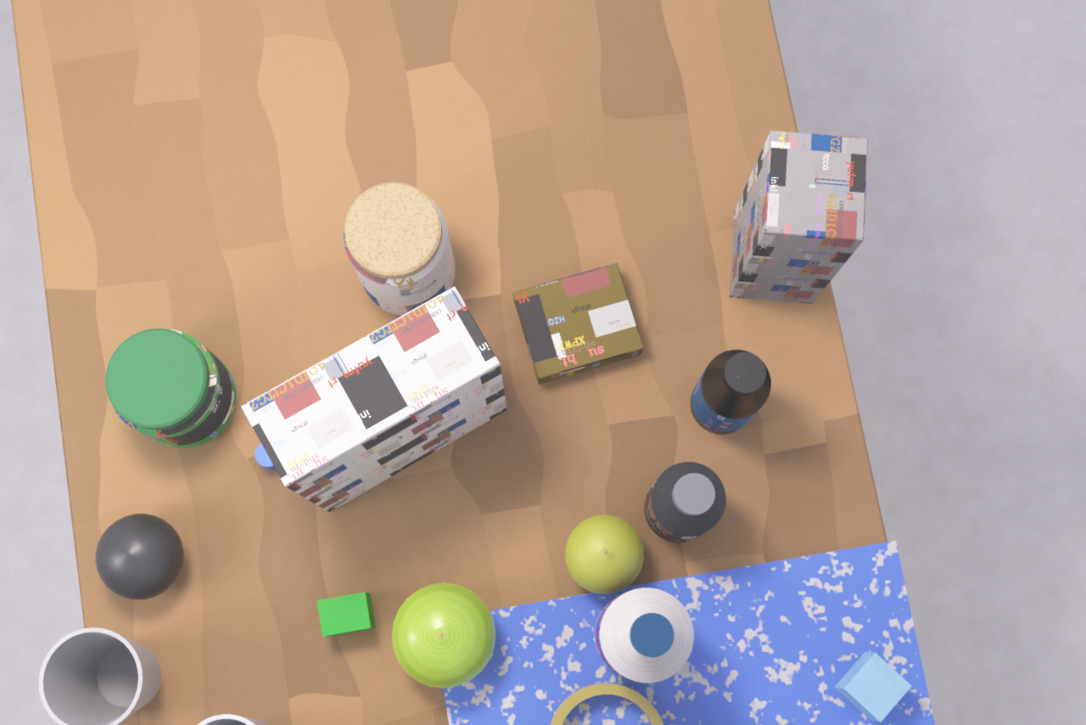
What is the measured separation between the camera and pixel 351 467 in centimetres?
104.4

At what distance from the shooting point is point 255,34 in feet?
4.111

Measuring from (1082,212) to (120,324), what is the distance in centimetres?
145.0

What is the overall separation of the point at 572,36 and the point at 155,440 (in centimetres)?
48.6

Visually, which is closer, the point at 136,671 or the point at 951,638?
the point at 136,671

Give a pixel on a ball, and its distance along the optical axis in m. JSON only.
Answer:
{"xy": [139, 556], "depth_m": 1.106}

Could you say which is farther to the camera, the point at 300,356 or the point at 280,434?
the point at 300,356

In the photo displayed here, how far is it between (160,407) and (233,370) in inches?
4.55

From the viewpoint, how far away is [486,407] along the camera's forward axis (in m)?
1.126

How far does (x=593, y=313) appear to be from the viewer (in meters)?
1.179

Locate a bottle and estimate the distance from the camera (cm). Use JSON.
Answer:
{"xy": [730, 391], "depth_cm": 106.9}

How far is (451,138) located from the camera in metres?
1.236

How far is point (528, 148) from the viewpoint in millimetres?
1234

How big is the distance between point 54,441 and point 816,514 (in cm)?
124.9

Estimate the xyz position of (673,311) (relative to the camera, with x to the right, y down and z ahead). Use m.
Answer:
(0.108, -0.042, 1.208)

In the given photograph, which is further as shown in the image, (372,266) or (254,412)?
(372,266)

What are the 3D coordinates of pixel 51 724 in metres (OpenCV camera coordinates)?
(-0.663, 0.488, 1.970)

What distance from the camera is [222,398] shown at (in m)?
1.142

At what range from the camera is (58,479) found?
2.031 meters
